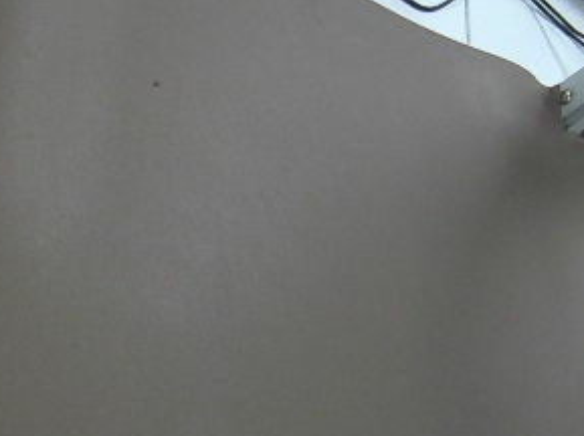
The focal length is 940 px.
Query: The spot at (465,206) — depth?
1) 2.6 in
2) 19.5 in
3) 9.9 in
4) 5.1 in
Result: 2)
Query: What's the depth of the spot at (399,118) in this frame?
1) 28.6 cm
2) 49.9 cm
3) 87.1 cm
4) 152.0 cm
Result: 2)
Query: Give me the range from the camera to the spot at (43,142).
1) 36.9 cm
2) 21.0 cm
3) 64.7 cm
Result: 1)
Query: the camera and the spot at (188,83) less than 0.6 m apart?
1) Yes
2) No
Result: 1)
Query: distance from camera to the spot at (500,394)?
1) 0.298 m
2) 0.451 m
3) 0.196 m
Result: 2)
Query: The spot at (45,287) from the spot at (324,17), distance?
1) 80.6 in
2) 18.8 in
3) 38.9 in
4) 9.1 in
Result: 4)
